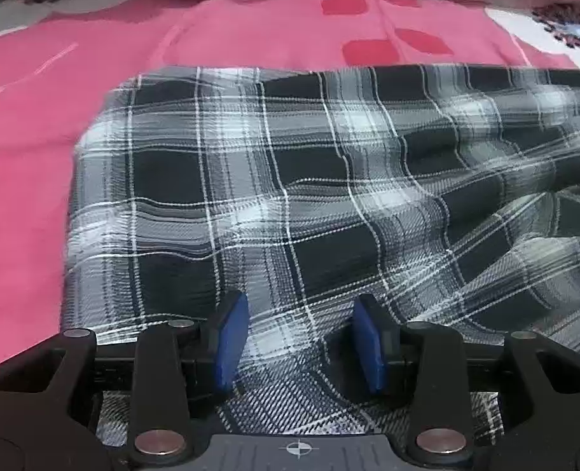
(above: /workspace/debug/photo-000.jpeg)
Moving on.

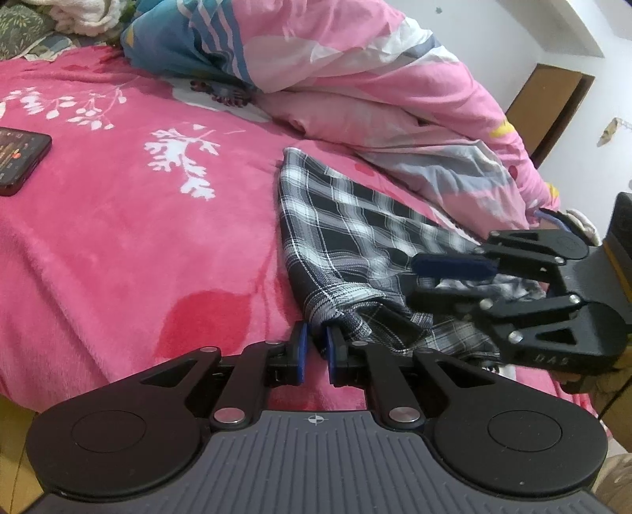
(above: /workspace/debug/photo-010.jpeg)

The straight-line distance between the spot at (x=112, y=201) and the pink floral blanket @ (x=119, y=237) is 1.4 inches.
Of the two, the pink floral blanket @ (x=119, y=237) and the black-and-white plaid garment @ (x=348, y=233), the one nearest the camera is the pink floral blanket.
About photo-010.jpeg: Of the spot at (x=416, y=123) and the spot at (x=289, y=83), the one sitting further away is the spot at (x=416, y=123).
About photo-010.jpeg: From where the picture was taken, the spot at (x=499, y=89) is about 81.7 inches away.
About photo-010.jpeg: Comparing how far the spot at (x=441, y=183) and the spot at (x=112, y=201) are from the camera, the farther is the spot at (x=441, y=183).
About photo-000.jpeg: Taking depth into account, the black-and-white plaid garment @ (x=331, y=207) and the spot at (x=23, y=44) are 11.8 inches apart.
